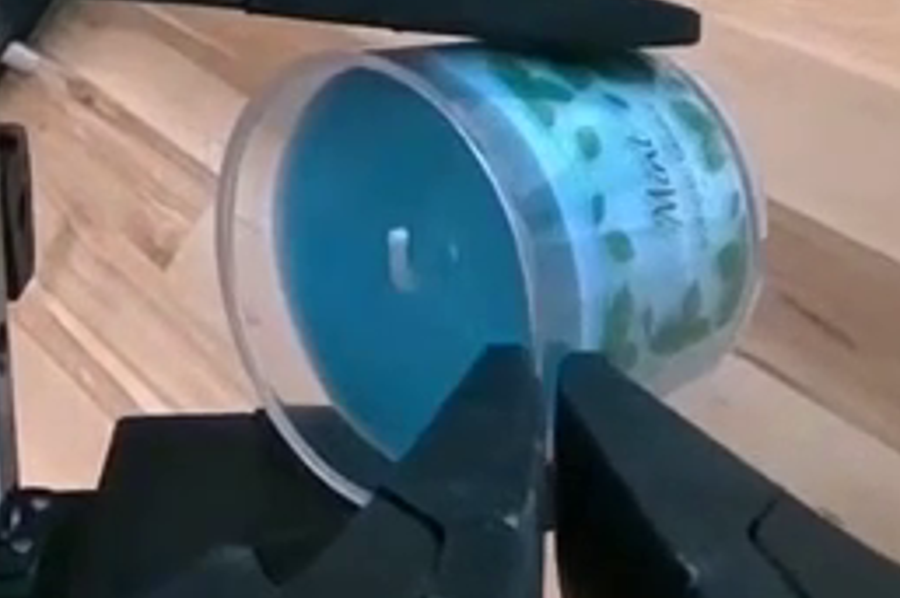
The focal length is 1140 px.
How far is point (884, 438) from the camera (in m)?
0.288
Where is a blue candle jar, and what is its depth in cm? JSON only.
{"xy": [481, 197], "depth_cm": 11.2}
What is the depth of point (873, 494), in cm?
28.4
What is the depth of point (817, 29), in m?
0.339
